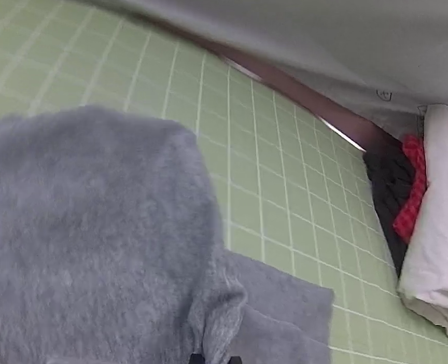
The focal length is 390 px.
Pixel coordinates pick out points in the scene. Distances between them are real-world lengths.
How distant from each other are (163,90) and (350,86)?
0.298m

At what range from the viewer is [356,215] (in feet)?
1.632

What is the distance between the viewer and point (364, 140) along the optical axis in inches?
24.34

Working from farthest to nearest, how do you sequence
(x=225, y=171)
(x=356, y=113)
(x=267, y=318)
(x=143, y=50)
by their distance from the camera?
(x=356, y=113)
(x=143, y=50)
(x=225, y=171)
(x=267, y=318)

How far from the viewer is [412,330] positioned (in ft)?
1.457

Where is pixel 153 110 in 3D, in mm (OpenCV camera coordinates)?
(-68, -70, 367)

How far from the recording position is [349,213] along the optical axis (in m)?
0.487

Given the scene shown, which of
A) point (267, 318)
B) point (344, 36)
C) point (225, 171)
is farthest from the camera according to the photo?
point (344, 36)

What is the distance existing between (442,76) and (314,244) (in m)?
0.338

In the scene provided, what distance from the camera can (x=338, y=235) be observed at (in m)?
0.444

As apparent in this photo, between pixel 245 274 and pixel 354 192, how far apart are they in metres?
0.299

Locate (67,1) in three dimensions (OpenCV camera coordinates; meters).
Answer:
(-0.179, -0.226, 0.399)

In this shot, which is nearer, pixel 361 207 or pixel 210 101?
pixel 210 101

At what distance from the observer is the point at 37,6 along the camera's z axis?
14.33 inches

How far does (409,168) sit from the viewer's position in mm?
553

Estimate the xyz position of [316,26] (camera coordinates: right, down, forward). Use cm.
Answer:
(11.6, -20.6, 46.4)

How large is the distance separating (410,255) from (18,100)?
1.565 ft

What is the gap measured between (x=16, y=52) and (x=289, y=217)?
0.319 meters

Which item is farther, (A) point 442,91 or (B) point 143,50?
(A) point 442,91

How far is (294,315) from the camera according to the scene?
0.968 feet

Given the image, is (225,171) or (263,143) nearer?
(225,171)

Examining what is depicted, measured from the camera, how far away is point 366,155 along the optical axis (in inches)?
24.35

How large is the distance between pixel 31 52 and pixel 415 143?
0.535 meters
